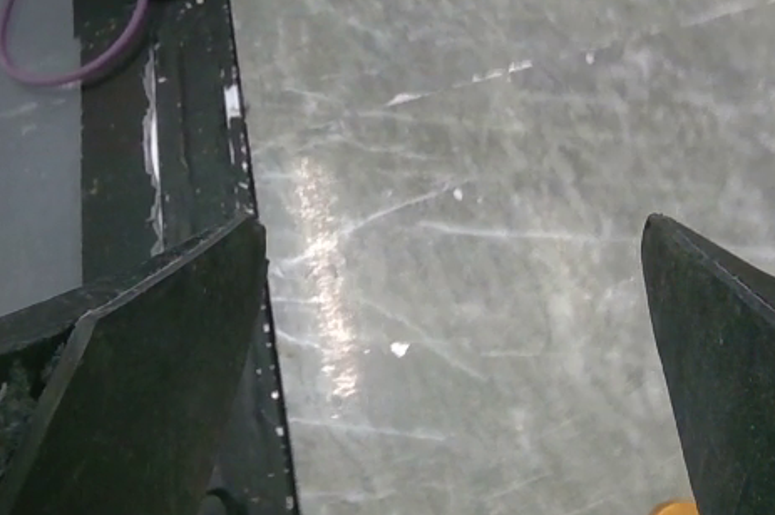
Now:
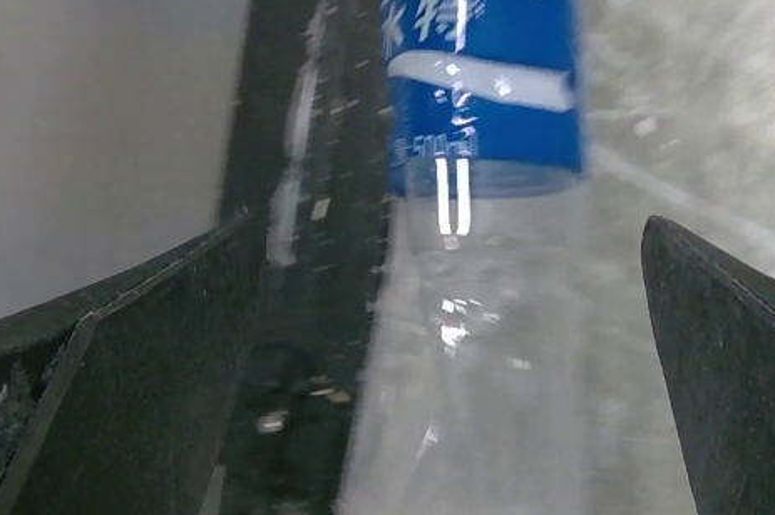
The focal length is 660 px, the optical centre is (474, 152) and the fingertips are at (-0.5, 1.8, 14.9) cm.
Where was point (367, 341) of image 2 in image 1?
[285, 467]
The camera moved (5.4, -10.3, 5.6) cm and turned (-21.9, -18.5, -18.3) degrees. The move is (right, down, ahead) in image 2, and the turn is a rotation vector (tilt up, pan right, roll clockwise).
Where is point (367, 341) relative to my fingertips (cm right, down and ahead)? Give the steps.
In image 1: (285, 467)
Lens distortion: small
Without the rotation = (285, 467) rotated by (21.9, 18.5, 18.3) degrees = (469, 156)
Parallax in y = 156 - 341 = -185 px
Pixels from centre = 156 - 152 = 4 px
Depth = (focal length * move down - pixels from centre * move ahead) / parallax = (660 * (-10.3) - 4 * 5.6) / (-185) = (-6798 - 22.4) / (-185) = -6820.4 / (-185) = 36.9 cm
Right of the camera = (x - centre x) * depth / focal length = (367 - 474) * 36.9 / 660 = -6.0 cm
Down from the camera = (y - centre y) * depth / focal length = (341 - 152) * 36.9 / 660 = 10.6 cm
From the fingertips = (right, down, depth) - fingertips = (-6.0, 10.6, 36.9) - (-0.5, 1.8, 14.9) = (-5.5, 8.8, 22.0) cm
Between the fingers? no
